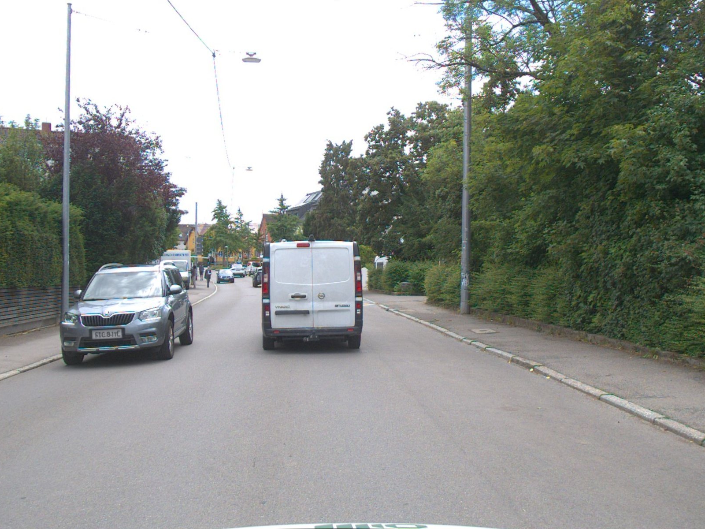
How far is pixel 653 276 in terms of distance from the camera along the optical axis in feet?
39.6

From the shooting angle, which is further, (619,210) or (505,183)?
(505,183)

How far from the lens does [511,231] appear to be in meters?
19.6

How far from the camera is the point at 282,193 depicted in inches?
2806

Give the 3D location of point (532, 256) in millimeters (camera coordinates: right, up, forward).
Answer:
(4785, 202, 19099)

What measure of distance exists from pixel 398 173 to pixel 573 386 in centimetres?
3210

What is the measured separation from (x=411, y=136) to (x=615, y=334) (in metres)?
31.3

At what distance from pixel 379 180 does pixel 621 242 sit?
29.7 metres

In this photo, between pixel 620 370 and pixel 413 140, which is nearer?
pixel 620 370

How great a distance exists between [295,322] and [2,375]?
15.2 ft

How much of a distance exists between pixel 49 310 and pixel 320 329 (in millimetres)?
9122

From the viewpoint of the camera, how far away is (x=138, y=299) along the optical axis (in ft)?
41.0

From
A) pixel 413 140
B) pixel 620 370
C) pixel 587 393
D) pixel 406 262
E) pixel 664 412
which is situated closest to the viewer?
pixel 664 412

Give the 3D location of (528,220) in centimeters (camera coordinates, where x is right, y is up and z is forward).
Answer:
(419, 101, 1709)

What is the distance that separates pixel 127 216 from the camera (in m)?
24.1

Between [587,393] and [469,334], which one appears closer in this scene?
[587,393]

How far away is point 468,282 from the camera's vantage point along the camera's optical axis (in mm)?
23206

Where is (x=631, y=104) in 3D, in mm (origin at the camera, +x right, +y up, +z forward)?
(5114, 2791, 13160)

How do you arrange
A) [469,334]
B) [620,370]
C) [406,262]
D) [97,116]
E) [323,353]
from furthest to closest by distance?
[406,262] > [97,116] > [469,334] > [323,353] > [620,370]

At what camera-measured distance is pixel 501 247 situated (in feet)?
64.7

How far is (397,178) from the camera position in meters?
43.4

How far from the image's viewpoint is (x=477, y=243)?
78.4 ft

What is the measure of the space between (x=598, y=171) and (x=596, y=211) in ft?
4.65
